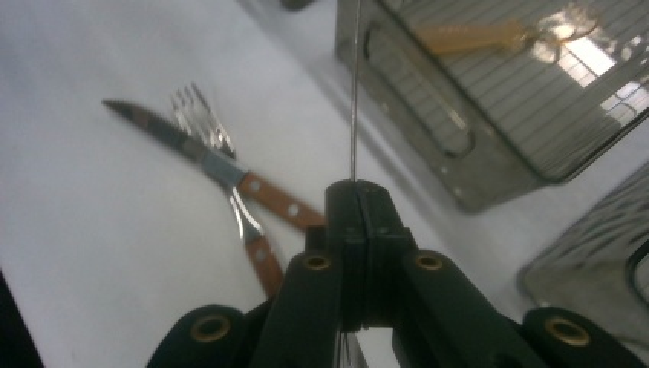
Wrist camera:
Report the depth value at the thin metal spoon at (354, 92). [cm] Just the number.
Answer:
21.9
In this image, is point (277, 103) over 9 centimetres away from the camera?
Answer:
yes
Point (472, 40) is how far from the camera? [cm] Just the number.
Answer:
22.8
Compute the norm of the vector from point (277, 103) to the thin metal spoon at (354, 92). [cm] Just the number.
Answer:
5.2
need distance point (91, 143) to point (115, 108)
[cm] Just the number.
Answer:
2.8
